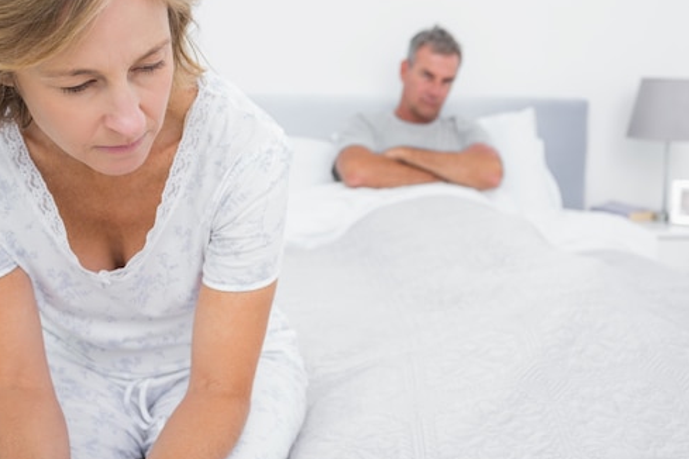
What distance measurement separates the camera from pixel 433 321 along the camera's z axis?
5.33ft

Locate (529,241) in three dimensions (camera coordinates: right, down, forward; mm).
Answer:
(432, 28, 1933)

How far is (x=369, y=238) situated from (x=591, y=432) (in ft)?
3.58

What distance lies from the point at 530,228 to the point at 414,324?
0.60 metres

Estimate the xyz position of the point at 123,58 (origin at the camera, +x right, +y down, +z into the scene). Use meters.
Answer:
(-0.23, -0.18, 0.83)

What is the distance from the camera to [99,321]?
3.75 feet

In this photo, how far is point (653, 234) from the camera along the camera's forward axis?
2.84 m

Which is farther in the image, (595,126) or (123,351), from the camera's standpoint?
(595,126)

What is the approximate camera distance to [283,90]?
3043 mm

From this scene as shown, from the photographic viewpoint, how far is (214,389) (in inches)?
39.8

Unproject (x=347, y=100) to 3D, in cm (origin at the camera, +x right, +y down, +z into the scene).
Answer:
(1, -48, 303)

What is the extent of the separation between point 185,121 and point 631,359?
0.81m

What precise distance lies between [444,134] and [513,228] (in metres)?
0.90

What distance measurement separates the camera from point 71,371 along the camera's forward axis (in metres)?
1.16

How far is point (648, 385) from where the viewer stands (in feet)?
4.16

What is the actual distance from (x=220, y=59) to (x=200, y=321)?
2.08 m

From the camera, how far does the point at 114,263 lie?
1.11m

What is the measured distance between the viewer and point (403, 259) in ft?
6.53

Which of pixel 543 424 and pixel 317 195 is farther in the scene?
pixel 317 195

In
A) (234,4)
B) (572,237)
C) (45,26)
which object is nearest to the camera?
(45,26)

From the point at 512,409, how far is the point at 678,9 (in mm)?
2707

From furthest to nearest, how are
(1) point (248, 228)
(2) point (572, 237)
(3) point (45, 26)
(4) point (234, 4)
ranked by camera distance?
(4) point (234, 4) > (2) point (572, 237) > (1) point (248, 228) > (3) point (45, 26)

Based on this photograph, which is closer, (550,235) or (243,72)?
(550,235)
